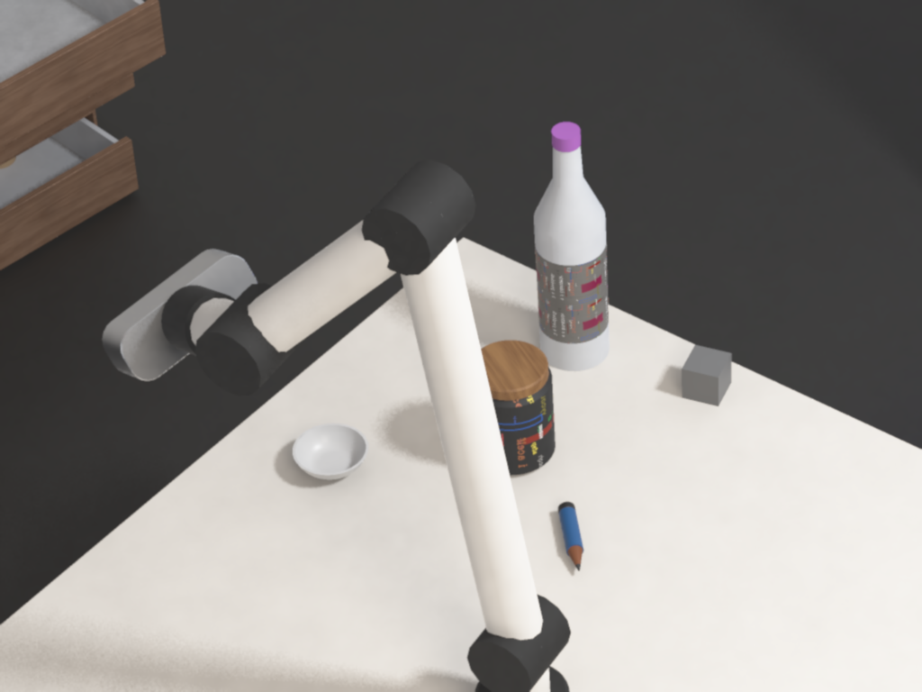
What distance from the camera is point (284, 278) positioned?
10.474 ft

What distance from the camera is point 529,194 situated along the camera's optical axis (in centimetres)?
509.4

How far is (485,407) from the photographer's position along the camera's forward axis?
3247mm

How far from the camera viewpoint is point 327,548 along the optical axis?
12.121ft

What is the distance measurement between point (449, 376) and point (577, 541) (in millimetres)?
497

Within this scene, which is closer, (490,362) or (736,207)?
(490,362)

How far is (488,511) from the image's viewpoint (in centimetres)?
330.3

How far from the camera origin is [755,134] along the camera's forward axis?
5172mm

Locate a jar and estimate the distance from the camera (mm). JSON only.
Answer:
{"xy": [521, 403], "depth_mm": 3693}

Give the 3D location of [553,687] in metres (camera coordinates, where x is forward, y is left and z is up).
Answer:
(3.480, -0.090, -0.333)

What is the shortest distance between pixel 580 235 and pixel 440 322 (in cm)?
61.1

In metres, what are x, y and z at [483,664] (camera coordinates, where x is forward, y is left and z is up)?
(3.418, -0.022, -0.305)

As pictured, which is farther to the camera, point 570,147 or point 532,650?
point 570,147

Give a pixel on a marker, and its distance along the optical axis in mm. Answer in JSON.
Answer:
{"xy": [571, 532], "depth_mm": 3667}

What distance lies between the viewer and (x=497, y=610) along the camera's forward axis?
337.6 cm

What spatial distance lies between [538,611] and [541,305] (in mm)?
535

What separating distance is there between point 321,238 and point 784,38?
80.8cm

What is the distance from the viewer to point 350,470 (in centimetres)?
374.9

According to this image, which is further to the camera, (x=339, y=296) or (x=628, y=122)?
(x=628, y=122)
